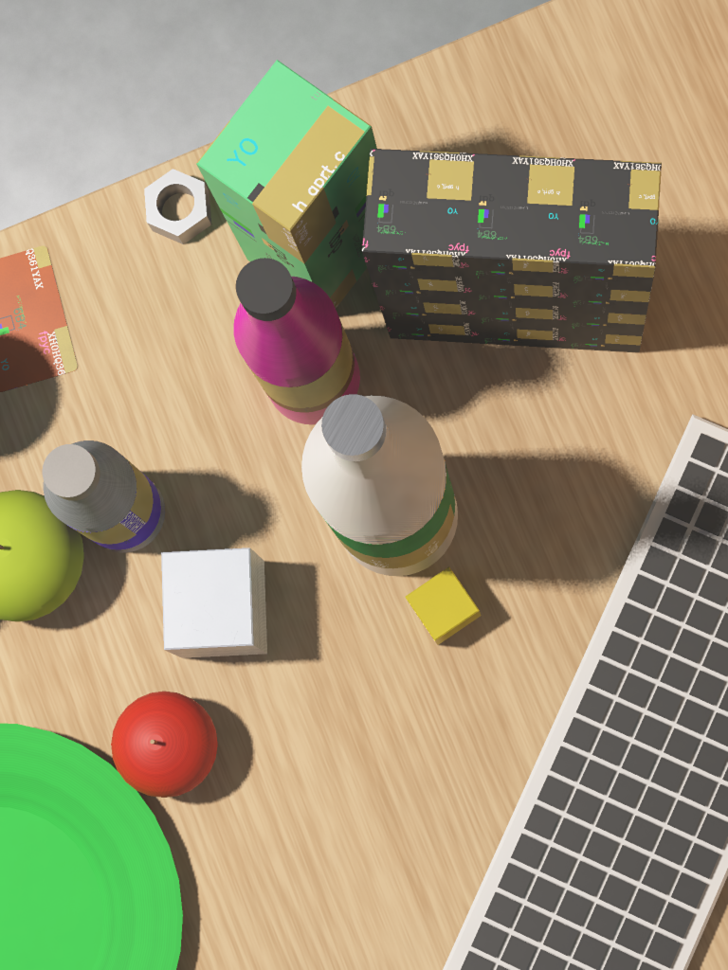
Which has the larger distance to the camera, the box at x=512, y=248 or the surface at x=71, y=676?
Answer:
Measured from the camera, the farther of the box at x=512, y=248 and the surface at x=71, y=676 is the surface at x=71, y=676.
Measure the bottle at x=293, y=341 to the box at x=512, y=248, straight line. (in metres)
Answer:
Going straight from the bottle at x=293, y=341 to the box at x=512, y=248 covers 0.13 m.
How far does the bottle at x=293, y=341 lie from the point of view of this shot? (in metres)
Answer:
From the lens, the bottle at x=293, y=341 is about 1.16 m away.
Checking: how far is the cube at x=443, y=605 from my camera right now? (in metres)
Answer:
The distance from the camera to the cube at x=443, y=605 is 1.26 m.
